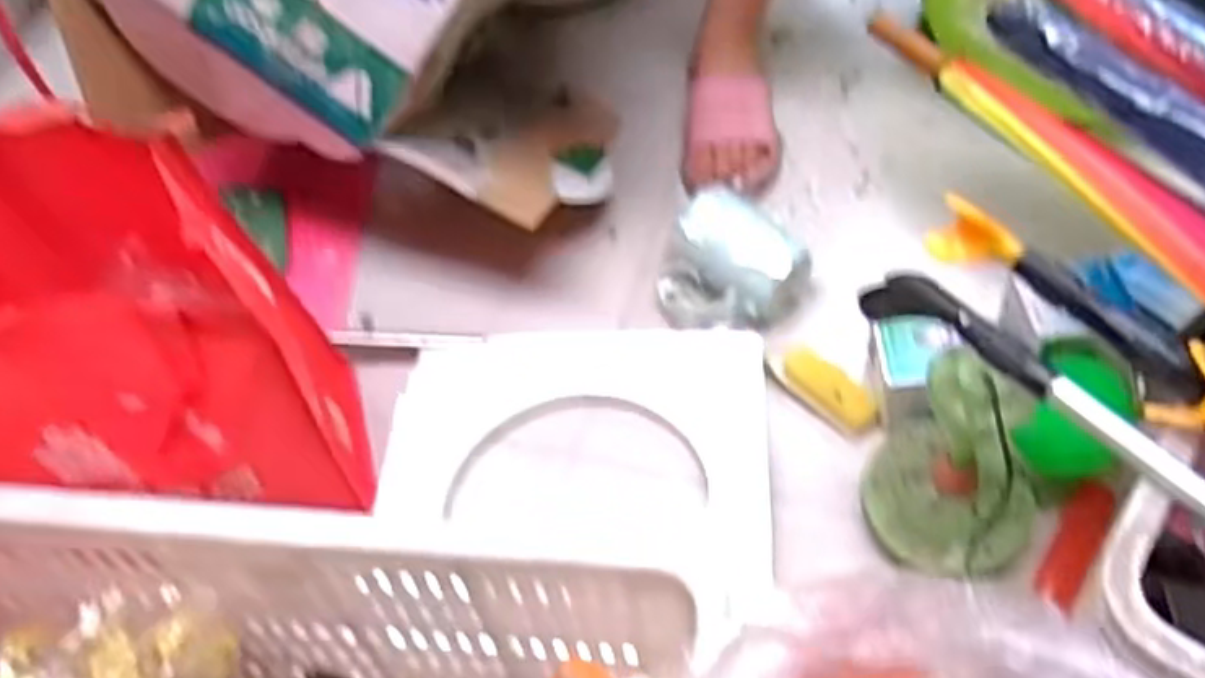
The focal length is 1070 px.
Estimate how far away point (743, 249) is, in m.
0.923
